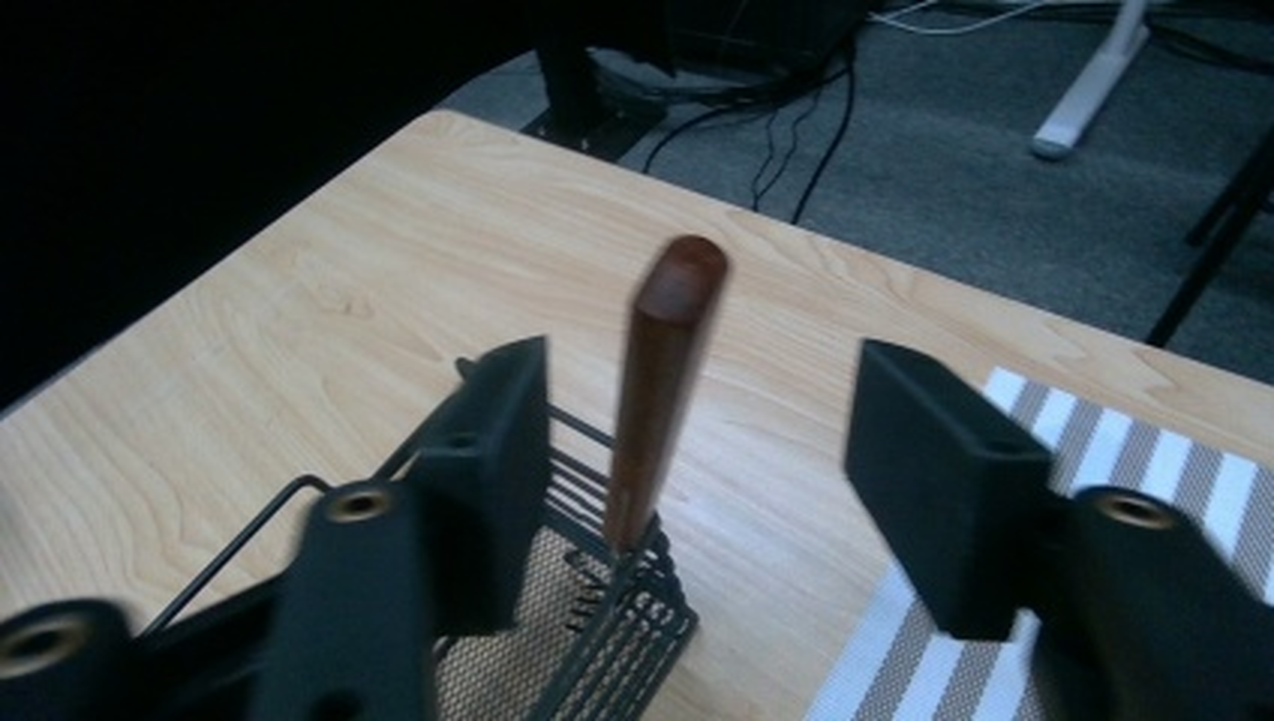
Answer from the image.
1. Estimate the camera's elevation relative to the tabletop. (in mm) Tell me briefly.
The camera is 286 mm above the tabletop.
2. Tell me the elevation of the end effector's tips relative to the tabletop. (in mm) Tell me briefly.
To bring its tips level with the tabletop, the hand must descend 193 mm.
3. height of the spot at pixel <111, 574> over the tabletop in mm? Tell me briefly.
Relative to the tabletop, the height of the spot at pixel <111, 574> is 0 mm.
